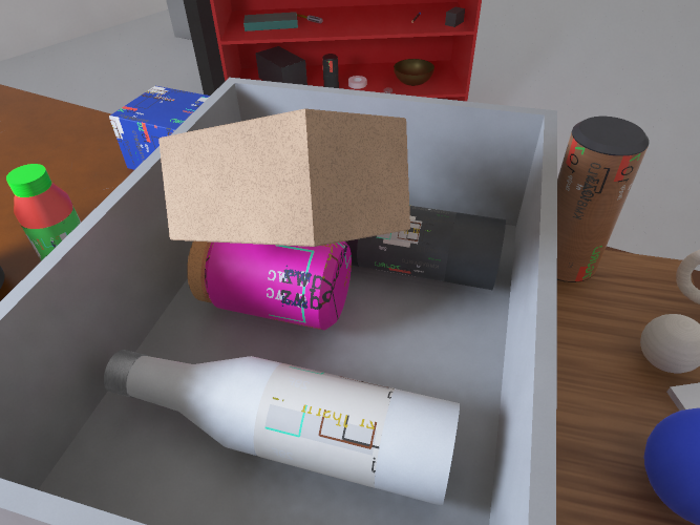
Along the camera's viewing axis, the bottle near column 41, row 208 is 437 mm out.
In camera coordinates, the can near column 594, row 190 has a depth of 399 mm.
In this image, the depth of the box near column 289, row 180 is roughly 268 mm.
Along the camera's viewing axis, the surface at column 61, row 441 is 349 mm out.
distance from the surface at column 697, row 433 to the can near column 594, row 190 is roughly 182 mm
